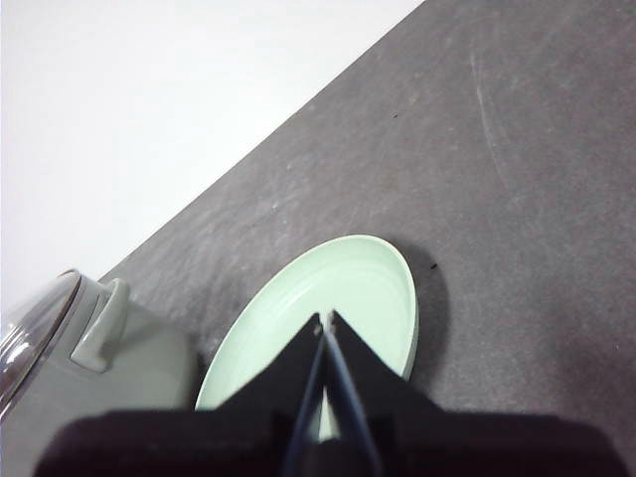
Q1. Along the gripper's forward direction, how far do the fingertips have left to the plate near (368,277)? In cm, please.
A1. 17.9 cm

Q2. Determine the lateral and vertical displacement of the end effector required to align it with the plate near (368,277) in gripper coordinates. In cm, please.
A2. right by 3.1 cm, then down by 7.4 cm

